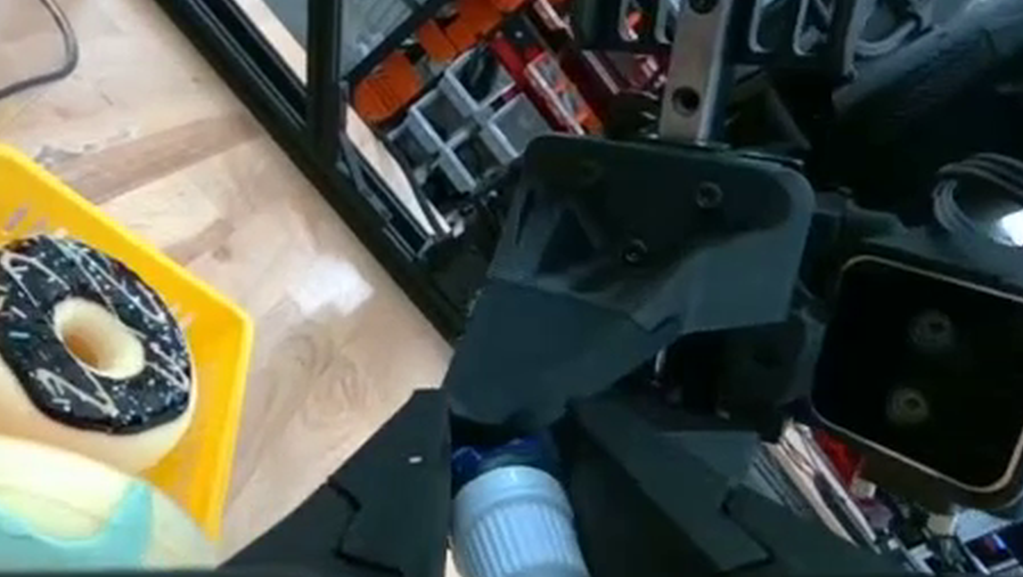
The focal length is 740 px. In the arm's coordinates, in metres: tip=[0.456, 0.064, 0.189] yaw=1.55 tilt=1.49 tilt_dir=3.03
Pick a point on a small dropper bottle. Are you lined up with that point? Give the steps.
Small dropper bottle: at (513, 548)
Where the gripper would land, going straight down: (502, 418)
Gap right in the image ≈ 0.000 m
Gap up in the image ≈ -0.023 m
Image right, in the arm's axes = (cos(yaw), sin(yaw)) = (cos(1.55), sin(1.55)) = (0.021, 1.000)
Image up, in the arm's axes = (-sin(yaw), cos(yaw)) = (-1.000, 0.021)
Move = gap right * image right + gap up * image up = 0.000 * (0.021, 1.000) + (-0.023) * (-1.000, 0.021) = (0.023, 0.000) m
Target = tip + move = (0.456, 0.064) + (0.023, 0.000) = (0.479, 0.064) m
Distance to move = sqrt(0.023^2 + 0.000^2) = 0.023 m
Lined up (within 0.02 m)? 0.023 >= 0.02, so no
